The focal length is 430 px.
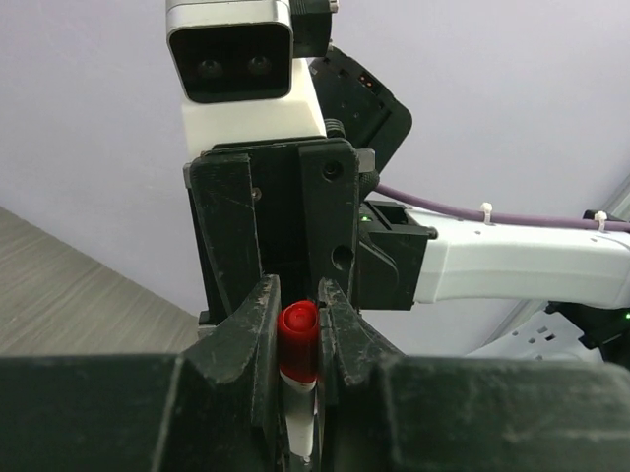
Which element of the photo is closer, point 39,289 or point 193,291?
point 39,289

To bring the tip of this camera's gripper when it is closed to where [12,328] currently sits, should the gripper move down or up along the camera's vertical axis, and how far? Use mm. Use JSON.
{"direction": "down", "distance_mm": 71}

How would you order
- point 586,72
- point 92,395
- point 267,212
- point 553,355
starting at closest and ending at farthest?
point 92,395
point 267,212
point 553,355
point 586,72

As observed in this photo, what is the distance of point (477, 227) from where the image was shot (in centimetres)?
29.1

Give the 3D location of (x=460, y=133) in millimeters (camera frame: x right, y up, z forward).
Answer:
(200, 142, 591)

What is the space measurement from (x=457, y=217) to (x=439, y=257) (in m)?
0.046

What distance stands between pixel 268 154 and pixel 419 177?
0.480 m

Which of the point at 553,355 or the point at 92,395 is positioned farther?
the point at 553,355

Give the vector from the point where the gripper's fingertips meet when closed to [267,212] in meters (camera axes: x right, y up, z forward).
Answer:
(-0.012, 0.028, 0.014)

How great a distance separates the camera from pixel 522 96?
579 mm

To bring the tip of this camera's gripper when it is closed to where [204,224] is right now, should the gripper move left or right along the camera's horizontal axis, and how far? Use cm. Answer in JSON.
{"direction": "left", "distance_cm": 3.6}

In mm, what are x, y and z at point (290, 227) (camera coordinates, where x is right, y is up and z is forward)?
(-9, 3, 164)

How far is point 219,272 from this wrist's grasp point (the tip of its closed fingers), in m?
0.033

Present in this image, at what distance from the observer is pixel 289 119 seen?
0.172 metres

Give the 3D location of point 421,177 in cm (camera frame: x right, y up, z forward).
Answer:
(15.1, 8.3, 60.6)

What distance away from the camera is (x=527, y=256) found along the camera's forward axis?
29.2cm

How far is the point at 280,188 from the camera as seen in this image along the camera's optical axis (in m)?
0.161

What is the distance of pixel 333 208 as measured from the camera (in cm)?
16.2

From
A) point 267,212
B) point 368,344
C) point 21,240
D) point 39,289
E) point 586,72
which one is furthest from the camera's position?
point 586,72

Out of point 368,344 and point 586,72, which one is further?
point 586,72

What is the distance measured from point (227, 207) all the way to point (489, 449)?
0.453 ft

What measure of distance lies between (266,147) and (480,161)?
1.693 ft

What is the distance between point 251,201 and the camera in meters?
0.156

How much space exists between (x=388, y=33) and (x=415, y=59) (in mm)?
49

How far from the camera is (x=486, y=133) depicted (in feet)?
1.946

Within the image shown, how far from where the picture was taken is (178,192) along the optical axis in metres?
0.626

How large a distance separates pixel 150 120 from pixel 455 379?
25.26 inches
